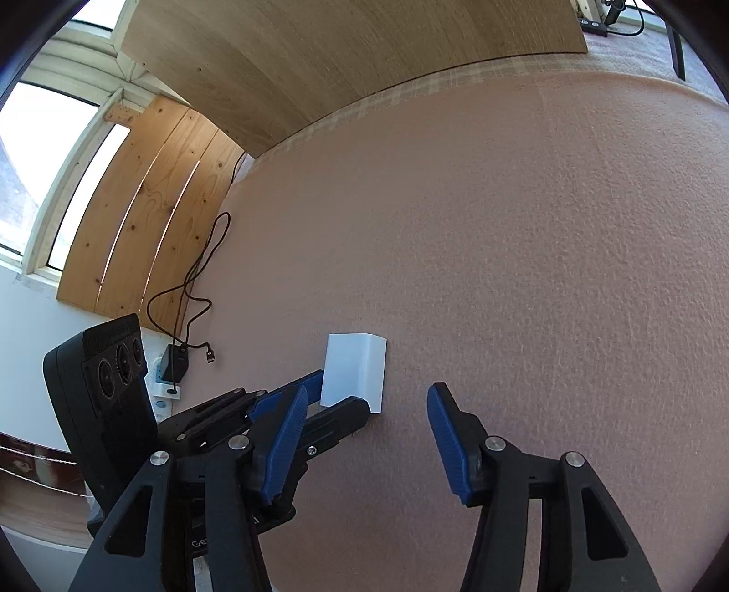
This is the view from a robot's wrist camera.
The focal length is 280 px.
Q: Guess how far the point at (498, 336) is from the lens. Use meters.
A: 0.13 meters from the camera.
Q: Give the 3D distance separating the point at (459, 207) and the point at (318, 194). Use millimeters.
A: Just about 159 millimeters.
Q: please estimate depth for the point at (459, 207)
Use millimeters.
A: Close to 166 millimeters.
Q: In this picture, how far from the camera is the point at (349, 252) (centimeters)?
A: Close to 22 centimeters.
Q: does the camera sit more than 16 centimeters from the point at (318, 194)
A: yes
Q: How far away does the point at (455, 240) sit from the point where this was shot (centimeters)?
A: 16 centimeters.
